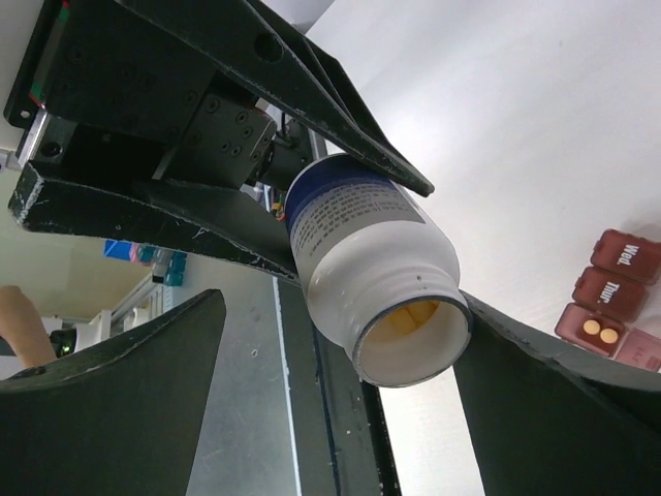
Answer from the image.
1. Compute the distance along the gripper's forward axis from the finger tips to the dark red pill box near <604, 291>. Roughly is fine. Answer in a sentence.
In the pointing direction, the distance still to close between the jaws and the dark red pill box near <604, 291> is 71 mm.
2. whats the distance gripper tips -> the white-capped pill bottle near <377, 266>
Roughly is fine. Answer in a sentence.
Right now, the white-capped pill bottle near <377, 266> is 42 mm from the gripper tips.
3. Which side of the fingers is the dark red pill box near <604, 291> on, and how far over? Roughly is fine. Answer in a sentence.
Relative to the jaws, the side-to-side position of the dark red pill box near <604, 291> is 188 mm to the right.
